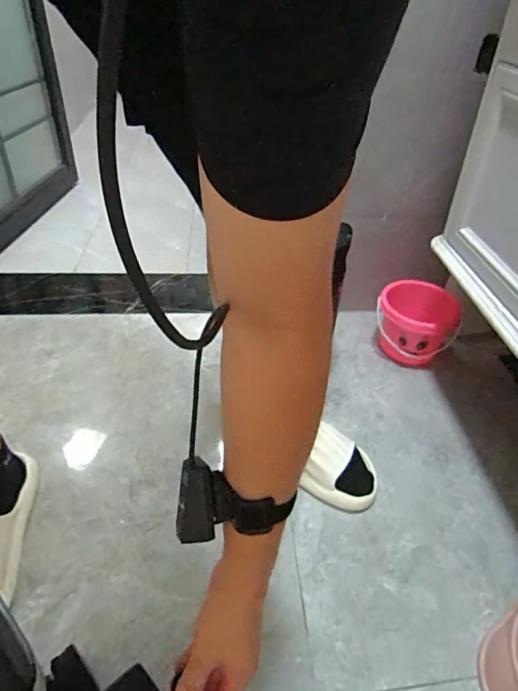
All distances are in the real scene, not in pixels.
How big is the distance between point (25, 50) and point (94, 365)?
1.030 meters

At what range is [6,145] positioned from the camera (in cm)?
134.2

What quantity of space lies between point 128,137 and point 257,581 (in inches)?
78.03

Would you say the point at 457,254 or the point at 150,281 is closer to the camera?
the point at 457,254

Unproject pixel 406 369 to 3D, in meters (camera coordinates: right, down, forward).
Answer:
(0.328, 0.051, 0.991)

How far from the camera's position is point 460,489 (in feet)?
2.582

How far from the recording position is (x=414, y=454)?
832 millimetres

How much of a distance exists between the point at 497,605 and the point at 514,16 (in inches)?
33.72

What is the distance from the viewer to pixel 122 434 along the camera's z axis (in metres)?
0.861

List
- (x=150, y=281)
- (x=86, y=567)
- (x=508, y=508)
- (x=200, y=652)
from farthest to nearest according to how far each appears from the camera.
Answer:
1. (x=150, y=281)
2. (x=508, y=508)
3. (x=86, y=567)
4. (x=200, y=652)

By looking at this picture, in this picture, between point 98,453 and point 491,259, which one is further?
point 98,453

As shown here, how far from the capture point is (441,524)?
73.7 centimetres

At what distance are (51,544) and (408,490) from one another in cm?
56.8

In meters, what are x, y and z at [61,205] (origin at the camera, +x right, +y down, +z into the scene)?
(-0.653, -0.474, 1.582)

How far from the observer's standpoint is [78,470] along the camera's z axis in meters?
0.800

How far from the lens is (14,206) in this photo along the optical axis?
139.3 cm

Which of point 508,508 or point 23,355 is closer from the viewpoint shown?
point 508,508

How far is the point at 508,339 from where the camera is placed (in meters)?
0.666

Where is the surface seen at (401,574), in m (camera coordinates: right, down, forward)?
(0.215, 0.340, 0.678)

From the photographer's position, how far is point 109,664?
58.4cm

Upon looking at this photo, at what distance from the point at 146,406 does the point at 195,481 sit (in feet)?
1.718

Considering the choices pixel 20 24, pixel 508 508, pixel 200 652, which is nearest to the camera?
pixel 200 652

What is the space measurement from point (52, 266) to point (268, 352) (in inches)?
51.50
